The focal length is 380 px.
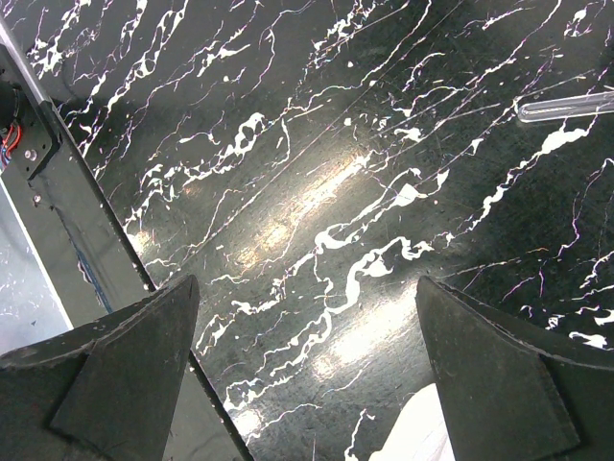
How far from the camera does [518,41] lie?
26.7 centimetres

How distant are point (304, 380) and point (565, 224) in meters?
0.23

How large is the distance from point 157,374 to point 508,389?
92 millimetres

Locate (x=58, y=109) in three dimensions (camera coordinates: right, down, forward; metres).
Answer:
(-0.315, -0.155, 0.462)

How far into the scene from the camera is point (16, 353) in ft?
0.25

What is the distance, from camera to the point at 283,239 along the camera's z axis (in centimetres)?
33.6

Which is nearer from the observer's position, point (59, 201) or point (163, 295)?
point (163, 295)

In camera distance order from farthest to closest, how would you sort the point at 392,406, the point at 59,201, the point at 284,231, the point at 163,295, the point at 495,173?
the point at 59,201
the point at 284,231
the point at 392,406
the point at 495,173
the point at 163,295

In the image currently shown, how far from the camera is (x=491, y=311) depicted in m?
0.10

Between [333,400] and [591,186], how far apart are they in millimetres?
248

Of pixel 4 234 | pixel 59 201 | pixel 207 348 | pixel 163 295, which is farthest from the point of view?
pixel 4 234

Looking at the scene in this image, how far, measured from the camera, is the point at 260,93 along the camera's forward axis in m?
0.35

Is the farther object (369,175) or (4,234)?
(4,234)

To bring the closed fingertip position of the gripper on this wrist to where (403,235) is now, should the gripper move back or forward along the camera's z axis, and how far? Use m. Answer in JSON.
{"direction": "forward", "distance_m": 0.146}

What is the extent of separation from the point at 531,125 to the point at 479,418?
9.31 inches

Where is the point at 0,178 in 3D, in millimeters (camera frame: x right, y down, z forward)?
(-418, -76, 501)

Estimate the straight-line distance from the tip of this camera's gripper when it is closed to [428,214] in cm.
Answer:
17.0

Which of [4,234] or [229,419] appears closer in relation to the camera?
[229,419]

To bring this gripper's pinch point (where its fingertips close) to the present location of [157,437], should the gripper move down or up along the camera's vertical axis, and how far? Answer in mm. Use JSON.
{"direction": "down", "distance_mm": 40}

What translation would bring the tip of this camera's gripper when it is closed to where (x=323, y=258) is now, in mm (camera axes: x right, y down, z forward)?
(13, 1, 171)

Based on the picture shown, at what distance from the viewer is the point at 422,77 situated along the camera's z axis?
29.2 centimetres

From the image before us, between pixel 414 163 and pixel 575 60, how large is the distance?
124 mm

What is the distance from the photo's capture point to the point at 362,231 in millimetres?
308

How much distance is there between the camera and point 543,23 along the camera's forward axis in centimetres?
26.1

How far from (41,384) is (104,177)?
1.386 ft

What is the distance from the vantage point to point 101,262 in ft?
1.39

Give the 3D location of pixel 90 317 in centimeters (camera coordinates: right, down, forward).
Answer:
(-25.1, 9.4, 42.4)
